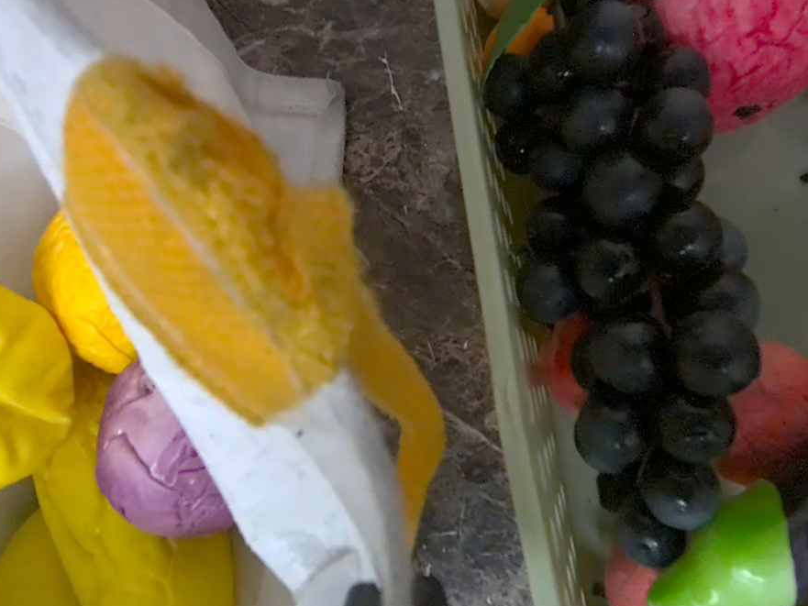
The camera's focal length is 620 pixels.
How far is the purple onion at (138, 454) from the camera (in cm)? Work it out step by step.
Physical size ~ 4.5 cm
Endpoints: (105, 400), (189, 536)
Size in pixels = sqrt((189 - 105)**2 + (536 - 400)**2) = 160 px
Distance from the camera = focal length * physical size / size in pixels = 620 * 4.5 / 160 = 17.4 cm
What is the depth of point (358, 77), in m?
0.26
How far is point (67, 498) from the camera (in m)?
0.21
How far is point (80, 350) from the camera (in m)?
0.21
